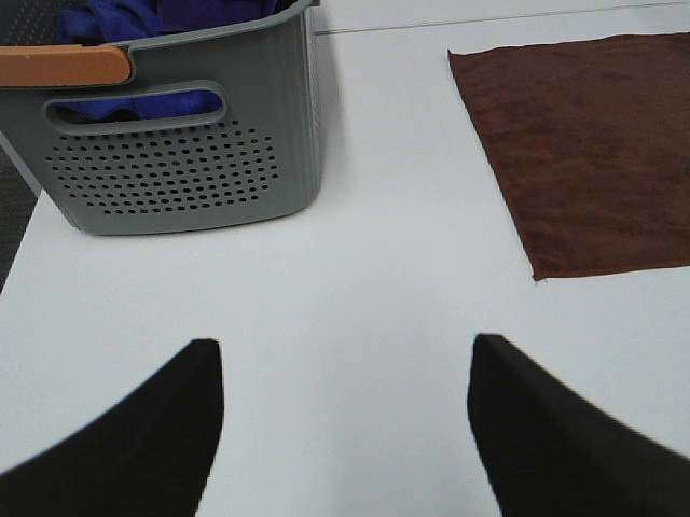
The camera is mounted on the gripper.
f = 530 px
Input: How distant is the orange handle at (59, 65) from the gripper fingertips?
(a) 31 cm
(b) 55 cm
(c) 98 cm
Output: (a) 31 cm
